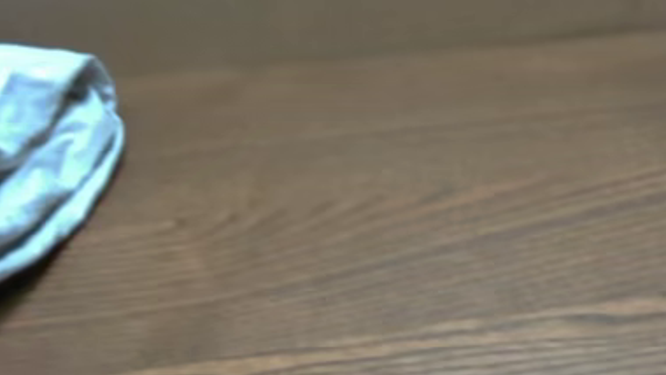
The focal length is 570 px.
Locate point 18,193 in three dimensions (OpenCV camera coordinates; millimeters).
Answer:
(-182, 4, 348)

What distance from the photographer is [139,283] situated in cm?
33.4

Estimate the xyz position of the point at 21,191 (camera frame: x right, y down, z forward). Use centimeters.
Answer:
(-18.2, 0.3, 35.1)

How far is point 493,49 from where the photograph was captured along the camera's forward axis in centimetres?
59.0

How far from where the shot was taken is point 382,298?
30.8 centimetres

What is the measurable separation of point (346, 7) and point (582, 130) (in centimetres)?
25.8

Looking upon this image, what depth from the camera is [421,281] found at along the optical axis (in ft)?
1.04

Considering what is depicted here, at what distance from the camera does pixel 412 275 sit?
321 millimetres

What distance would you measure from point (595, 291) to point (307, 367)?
16.0 centimetres

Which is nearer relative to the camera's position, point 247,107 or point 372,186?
point 372,186

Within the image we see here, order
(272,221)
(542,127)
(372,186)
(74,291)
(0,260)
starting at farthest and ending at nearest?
1. (542,127)
2. (372,186)
3. (272,221)
4. (74,291)
5. (0,260)

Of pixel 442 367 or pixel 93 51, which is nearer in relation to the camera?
pixel 442 367

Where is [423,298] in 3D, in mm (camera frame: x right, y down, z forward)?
(50, 61, 306)

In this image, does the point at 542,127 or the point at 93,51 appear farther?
the point at 93,51

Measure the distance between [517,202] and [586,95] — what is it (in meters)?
0.18

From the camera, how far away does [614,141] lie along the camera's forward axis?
16.73 inches

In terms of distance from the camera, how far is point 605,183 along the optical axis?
38.0 centimetres

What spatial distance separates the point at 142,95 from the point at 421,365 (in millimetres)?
394

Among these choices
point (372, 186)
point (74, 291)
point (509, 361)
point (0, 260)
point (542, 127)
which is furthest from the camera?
point (542, 127)

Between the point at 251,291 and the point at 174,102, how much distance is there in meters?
0.27

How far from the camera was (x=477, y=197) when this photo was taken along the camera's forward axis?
1.239 feet

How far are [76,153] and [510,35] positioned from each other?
436mm

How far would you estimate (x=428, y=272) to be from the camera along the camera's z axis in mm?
321
